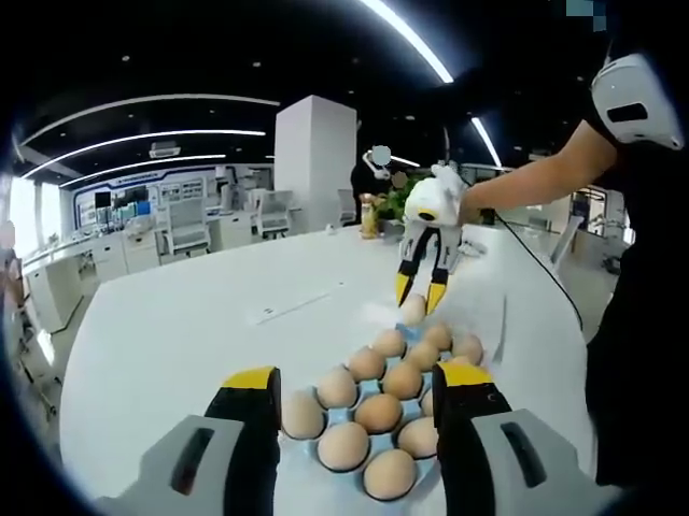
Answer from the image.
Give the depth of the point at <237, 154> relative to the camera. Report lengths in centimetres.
Somewhere near 443.3 centimetres.

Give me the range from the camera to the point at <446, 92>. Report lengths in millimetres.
I'd estimate 2593 millimetres.

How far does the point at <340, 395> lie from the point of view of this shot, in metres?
Close to 0.194 metres.

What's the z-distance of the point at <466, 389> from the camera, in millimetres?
It's 74 millimetres away.

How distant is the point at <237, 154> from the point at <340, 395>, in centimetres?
About 567.1 centimetres.

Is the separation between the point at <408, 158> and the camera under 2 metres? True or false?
false

